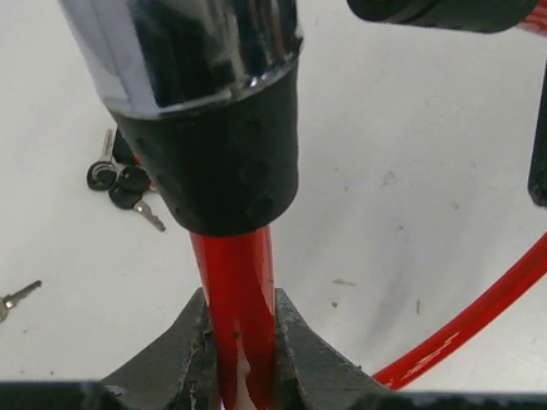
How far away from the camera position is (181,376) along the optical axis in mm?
79

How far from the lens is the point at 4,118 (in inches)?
15.55

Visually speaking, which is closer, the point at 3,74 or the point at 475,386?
the point at 475,386

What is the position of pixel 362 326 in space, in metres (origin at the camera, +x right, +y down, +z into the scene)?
(0.058, 0.079, 0.318)

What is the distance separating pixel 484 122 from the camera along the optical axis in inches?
15.09

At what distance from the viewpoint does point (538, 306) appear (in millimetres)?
322

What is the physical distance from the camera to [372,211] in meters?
0.353

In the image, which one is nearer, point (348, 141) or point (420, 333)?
point (420, 333)

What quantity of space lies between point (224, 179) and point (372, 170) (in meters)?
0.309

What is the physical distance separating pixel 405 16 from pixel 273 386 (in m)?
0.078

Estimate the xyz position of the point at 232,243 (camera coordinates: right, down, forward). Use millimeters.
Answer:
(-7, 6, 80)

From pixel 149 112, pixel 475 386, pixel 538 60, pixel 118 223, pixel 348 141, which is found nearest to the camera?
pixel 149 112

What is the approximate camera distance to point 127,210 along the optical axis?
0.357 m

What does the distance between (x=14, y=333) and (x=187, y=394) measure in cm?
29.9

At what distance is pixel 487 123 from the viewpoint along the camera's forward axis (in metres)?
0.383

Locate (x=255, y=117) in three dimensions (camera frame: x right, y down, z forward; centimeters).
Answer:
(-0.2, -1.1, 6.4)

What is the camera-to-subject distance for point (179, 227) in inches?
13.79

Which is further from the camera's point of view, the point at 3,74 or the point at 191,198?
the point at 3,74

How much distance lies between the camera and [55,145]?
0.383m

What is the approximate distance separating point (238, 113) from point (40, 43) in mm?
437

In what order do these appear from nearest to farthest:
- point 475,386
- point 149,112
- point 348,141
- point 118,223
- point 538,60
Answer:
point 149,112
point 475,386
point 118,223
point 348,141
point 538,60

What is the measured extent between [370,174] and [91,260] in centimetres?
21.0

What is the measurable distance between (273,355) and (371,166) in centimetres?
27.7
